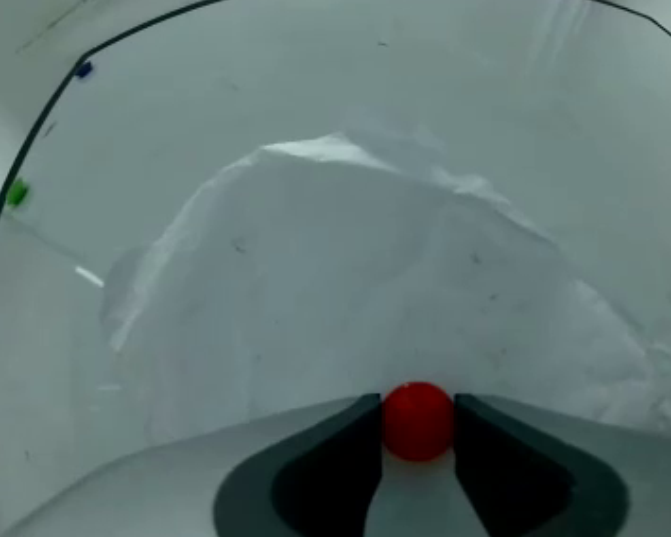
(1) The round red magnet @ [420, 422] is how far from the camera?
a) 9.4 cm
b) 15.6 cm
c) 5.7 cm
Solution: a
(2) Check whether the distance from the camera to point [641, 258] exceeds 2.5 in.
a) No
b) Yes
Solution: b
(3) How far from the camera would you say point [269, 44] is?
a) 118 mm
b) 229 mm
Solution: b
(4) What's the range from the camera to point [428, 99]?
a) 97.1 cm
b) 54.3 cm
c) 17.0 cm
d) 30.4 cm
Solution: c
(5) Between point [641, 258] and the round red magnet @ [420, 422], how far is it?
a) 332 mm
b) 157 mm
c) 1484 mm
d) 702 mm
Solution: b
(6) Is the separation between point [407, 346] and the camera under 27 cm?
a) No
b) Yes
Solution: b
